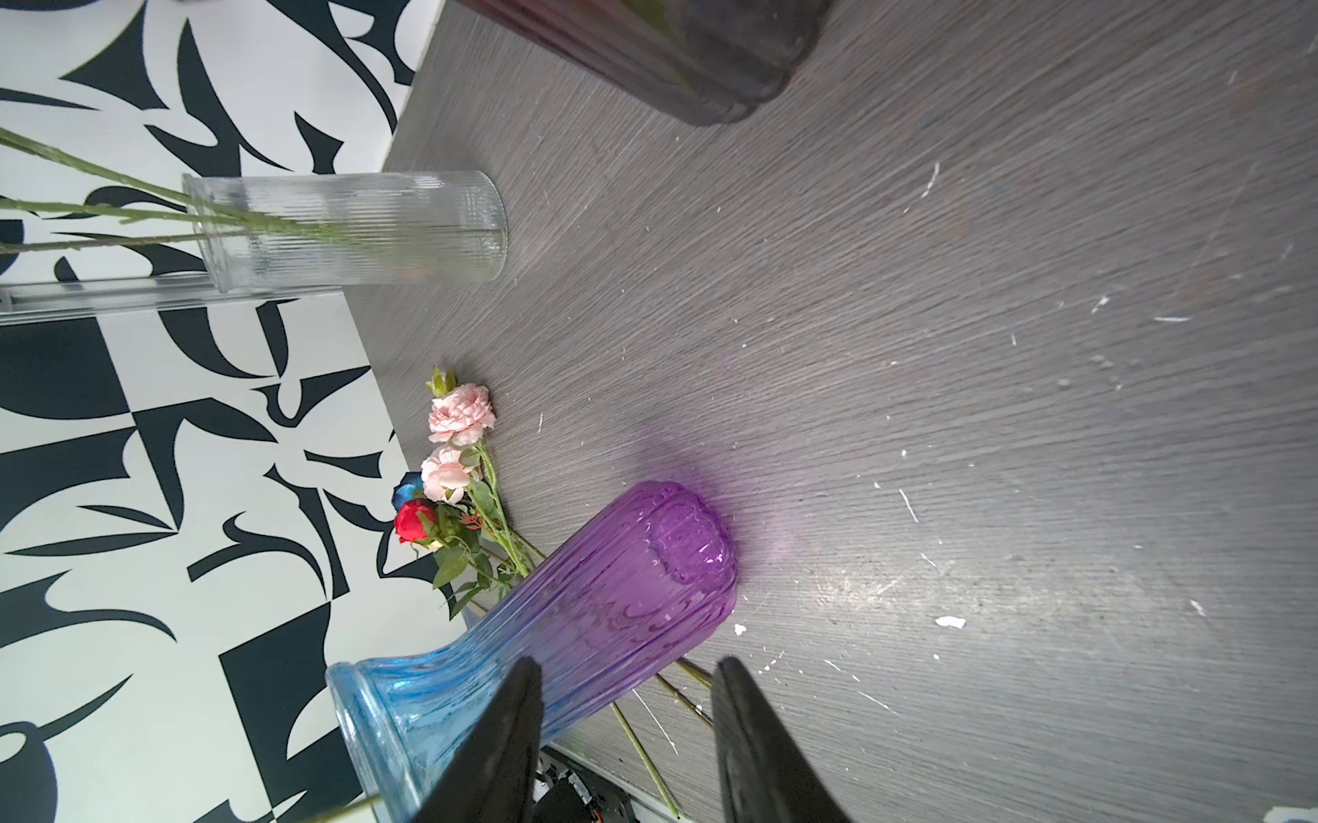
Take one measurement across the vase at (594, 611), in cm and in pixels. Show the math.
Real size ≈ 21.3 cm
Edge pixels: (350, 756), (726, 534)
Size in the image = √((726 − 350)² + (756 − 534)²) = 437 px
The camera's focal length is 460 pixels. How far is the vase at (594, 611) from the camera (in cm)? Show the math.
Distance = focal length × real size / size in the image = 460 × 21.3 / 437 = 22.4 cm
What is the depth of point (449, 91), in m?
0.410
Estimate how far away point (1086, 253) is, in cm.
16.2
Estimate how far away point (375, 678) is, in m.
0.197
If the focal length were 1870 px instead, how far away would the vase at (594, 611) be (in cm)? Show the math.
Distance = focal length × real size / size in the image = 1870 × 21.3 / 437 = 91.1 cm
